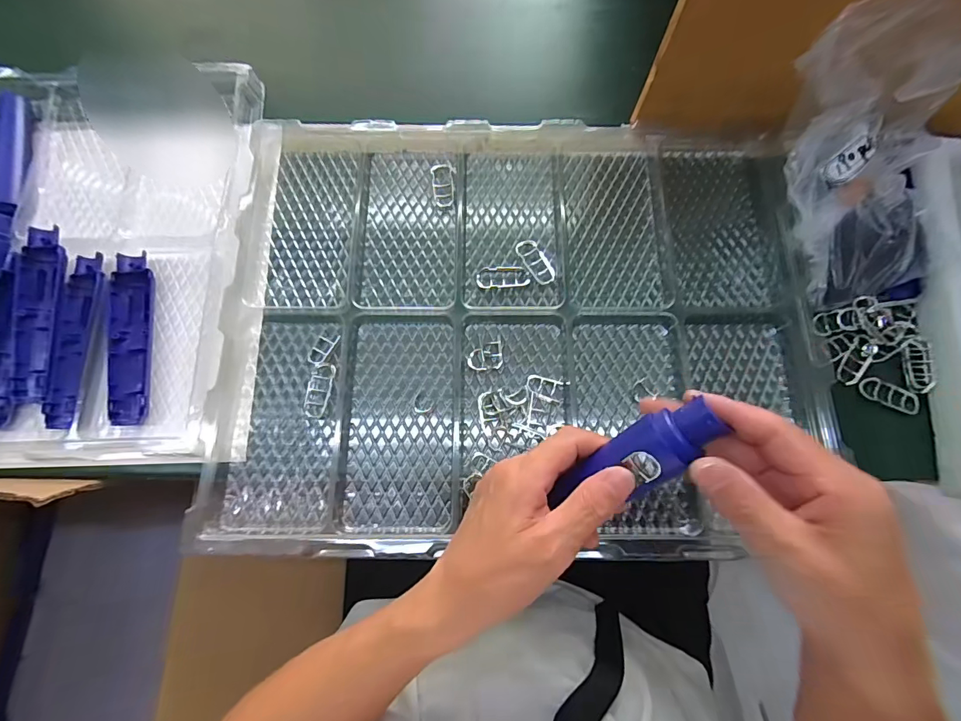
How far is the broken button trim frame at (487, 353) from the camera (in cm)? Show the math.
Edge pixels: (466, 357), (503, 358)
Physical span ~ 3.6 cm
Span in the image = sqrt((503 - 466)**2 + (358 - 357)**2) = 37 px
Focal length ~ 430 px
Distance = focal length * physical span / span in the image = 430 * 3.6 / 37 = 41.8 cm
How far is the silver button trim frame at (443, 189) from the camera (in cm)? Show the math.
Edge pixels: (441, 163), (445, 209)
Physical span ~ 4.9 cm
Span in the image = sqrt((445 - 441)**2 + (209 - 163)**2) = 46 px
Distance = focal length * physical span / span in the image = 430 * 4.9 / 46 = 45.8 cm
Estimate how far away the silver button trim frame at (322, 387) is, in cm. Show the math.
Edge pixels: (325, 363), (313, 419)
Physical span ~ 5.3 cm
Span in the image = sqrt((325 - 313)**2 + (419 - 363)**2) = 57 px
Distance = focal length * physical span / span in the image = 430 * 5.3 / 57 = 40.0 cm
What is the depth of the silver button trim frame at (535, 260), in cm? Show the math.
Edge pixels: (522, 241), (551, 283)
Physical span ~ 5.2 cm
Span in the image = sqrt((551 - 522)**2 + (283 - 241)**2) = 51 px
Distance = focal length * physical span / span in the image = 430 * 5.2 / 51 = 43.8 cm
